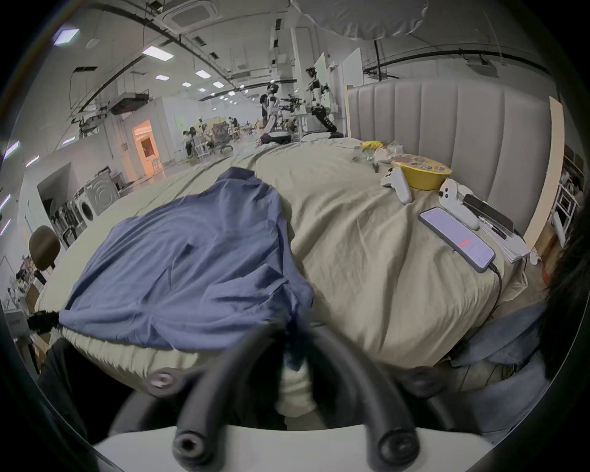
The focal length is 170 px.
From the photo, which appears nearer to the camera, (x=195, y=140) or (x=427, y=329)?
(x=427, y=329)

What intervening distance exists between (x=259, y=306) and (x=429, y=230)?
11.59 inches

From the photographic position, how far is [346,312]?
0.546ft

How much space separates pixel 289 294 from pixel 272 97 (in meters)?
4.215

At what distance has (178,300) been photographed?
18.3cm

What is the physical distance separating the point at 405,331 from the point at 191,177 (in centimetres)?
93.0

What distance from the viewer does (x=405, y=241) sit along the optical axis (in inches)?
9.13

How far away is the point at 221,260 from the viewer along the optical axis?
0.747ft

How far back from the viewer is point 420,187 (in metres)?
0.359

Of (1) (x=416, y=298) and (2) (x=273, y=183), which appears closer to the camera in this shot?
(1) (x=416, y=298)

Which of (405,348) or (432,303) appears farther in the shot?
(432,303)

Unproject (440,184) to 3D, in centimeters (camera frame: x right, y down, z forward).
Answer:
(36.7, -13.0, 32.8)

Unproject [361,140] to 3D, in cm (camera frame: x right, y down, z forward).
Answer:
(39.3, -56.4, 88.8)

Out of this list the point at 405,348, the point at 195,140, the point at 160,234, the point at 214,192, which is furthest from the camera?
the point at 195,140

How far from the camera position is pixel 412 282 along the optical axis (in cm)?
17.9

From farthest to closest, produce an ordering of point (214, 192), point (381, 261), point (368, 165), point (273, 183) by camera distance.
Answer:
point (368, 165) → point (273, 183) → point (214, 192) → point (381, 261)

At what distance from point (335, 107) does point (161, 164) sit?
253.13 inches

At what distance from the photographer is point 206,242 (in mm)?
272

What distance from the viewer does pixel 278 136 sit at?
3481mm

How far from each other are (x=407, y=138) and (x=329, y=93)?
8.365 ft

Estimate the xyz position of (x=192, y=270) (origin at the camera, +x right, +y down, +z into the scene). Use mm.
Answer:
(-149, 49, 221)

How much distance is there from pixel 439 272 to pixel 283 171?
505 mm

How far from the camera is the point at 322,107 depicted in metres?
2.258
